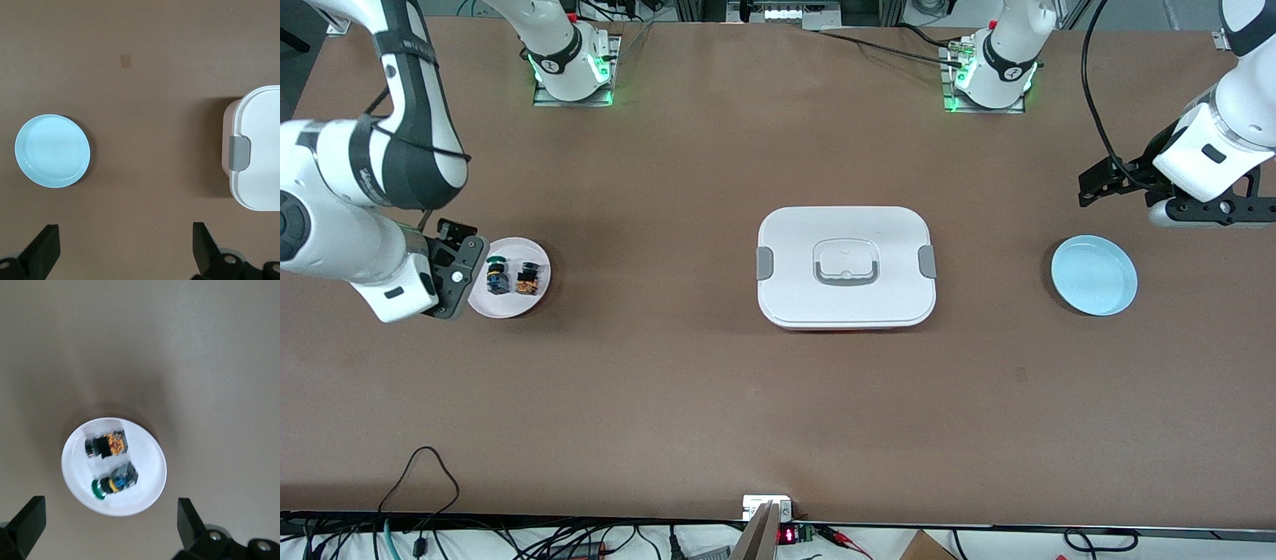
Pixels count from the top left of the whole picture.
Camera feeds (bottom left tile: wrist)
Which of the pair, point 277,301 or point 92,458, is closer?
point 277,301

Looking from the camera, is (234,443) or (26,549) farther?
(234,443)

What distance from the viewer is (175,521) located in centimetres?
42.6

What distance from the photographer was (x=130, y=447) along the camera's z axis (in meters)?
0.39

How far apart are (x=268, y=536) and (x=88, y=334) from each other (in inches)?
18.50

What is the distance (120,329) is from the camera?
345 mm

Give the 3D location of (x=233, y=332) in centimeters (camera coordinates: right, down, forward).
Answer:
(13.4, -12.7, 33.1)

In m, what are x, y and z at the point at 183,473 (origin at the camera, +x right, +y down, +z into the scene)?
(0.076, 0.094, 0.398)

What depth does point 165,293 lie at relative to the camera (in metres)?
0.33

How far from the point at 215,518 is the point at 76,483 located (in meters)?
0.26

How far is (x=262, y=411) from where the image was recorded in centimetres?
35.7

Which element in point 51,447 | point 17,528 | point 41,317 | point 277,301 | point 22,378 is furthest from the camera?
point 51,447

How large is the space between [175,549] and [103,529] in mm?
146

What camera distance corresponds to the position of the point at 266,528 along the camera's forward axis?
0.41m

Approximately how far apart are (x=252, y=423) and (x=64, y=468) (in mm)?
327

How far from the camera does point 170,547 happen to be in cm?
44.3

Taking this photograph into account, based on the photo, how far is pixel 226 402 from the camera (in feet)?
1.18
